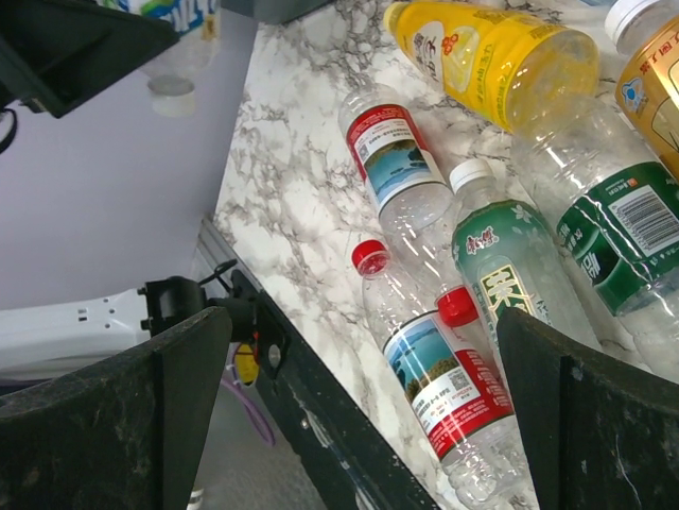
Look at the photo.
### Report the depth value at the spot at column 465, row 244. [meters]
0.285m

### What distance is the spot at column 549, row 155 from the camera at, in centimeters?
25.1cm

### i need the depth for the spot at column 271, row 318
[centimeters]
62.9cm

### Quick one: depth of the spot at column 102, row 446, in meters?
0.085m

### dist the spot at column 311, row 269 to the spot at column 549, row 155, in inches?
13.9in

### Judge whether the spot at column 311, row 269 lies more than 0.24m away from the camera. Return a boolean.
True

